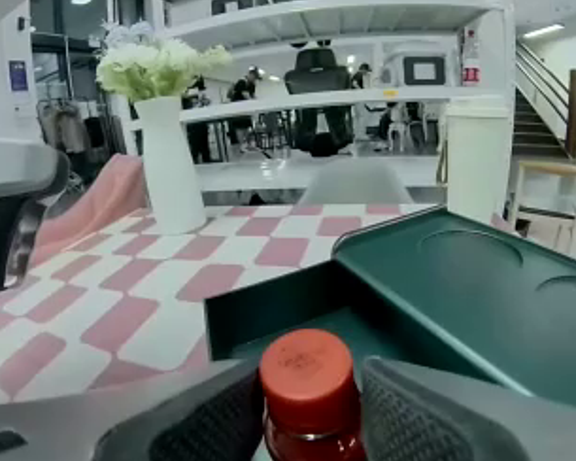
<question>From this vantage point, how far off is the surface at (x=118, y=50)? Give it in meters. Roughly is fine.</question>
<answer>0.37</answer>
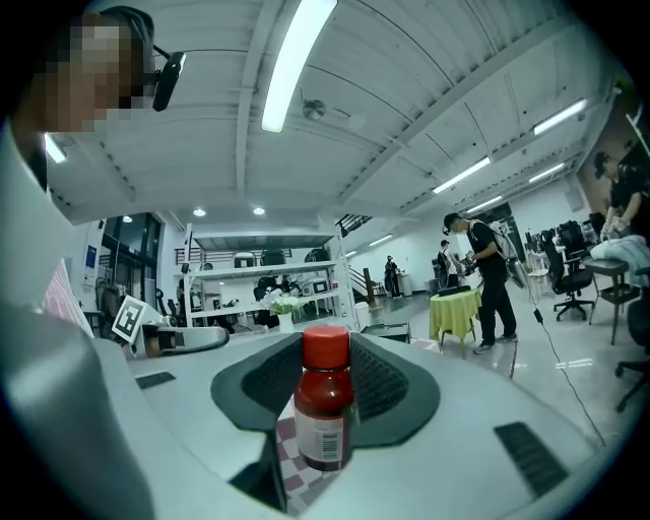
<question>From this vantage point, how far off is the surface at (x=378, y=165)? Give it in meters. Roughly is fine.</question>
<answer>2.15</answer>
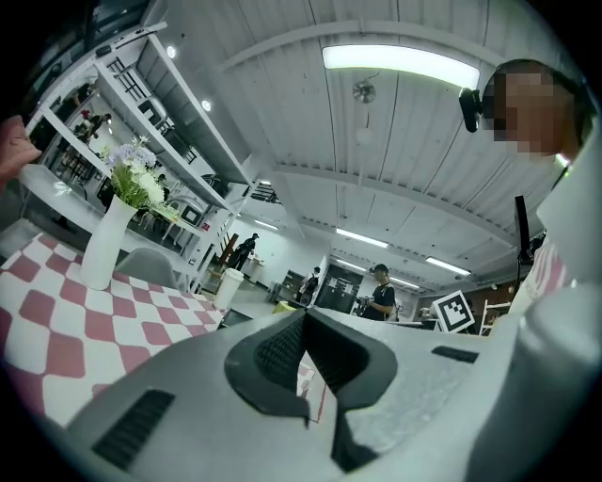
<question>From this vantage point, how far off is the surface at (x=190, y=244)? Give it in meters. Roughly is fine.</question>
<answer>1.67</answer>
